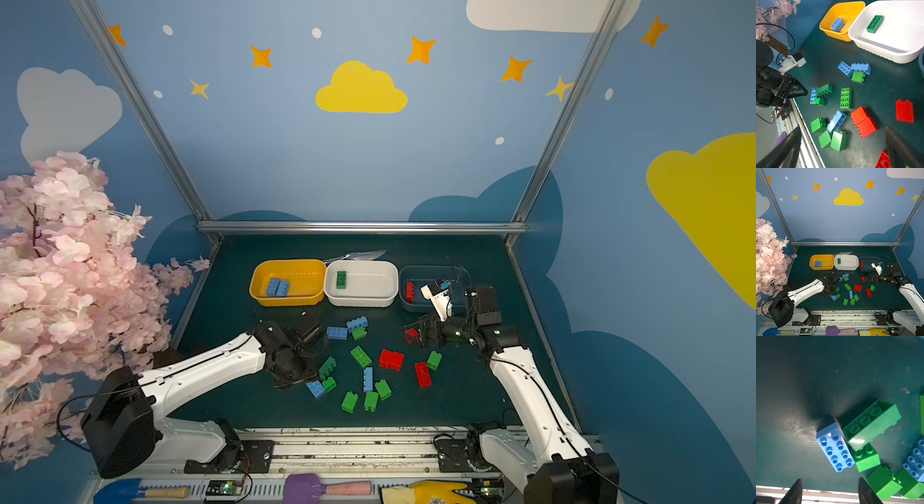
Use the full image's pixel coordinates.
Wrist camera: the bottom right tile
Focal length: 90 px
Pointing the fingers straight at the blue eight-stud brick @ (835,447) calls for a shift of 10mm to the right and 5mm up.
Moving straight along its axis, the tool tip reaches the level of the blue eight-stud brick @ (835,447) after 43mm.
